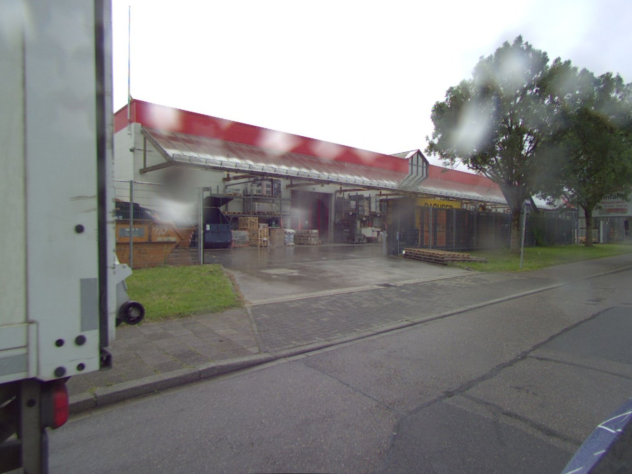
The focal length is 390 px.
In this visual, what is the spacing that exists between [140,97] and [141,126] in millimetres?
99

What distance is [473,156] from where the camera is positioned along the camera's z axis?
21.5 meters

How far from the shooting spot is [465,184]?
54528 mm

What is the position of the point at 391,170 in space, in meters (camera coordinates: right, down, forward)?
(8.01, -6.85, 42.21)

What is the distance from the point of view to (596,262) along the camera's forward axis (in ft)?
66.1

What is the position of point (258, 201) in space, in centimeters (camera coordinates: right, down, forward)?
(-451, -272, 3065)

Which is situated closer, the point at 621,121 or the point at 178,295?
the point at 178,295

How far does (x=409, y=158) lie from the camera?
4467cm

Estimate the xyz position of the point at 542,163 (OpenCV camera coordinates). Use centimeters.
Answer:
(1184, -372, 2118)

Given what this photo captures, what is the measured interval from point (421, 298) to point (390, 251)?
10.6 metres

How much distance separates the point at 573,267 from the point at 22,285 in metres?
19.4

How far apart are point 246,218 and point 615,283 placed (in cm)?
2009

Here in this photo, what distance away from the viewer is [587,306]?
26.2 ft

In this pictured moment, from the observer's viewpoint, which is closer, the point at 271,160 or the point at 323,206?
the point at 271,160

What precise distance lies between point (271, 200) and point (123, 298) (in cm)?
2487

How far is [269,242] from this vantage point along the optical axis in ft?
86.8

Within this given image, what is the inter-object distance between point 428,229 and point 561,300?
16633mm

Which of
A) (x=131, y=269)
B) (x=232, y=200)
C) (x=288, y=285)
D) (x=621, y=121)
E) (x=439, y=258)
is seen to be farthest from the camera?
(x=232, y=200)

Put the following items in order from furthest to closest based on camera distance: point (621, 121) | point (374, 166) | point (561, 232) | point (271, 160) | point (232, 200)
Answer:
point (374, 166) > point (561, 232) > point (271, 160) > point (232, 200) > point (621, 121)

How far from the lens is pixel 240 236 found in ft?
78.4

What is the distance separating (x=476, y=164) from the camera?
70.7 ft

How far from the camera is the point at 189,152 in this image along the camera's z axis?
86.7 ft
